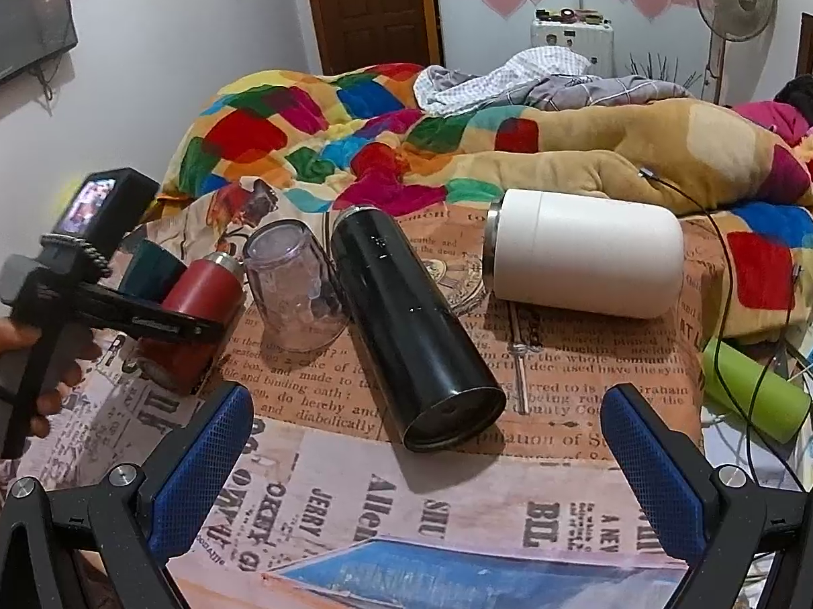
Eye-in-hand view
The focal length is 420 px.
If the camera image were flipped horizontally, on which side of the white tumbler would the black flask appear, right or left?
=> Right.
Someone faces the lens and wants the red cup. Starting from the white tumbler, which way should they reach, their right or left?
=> Right.
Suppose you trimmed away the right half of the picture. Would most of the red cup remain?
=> Yes.
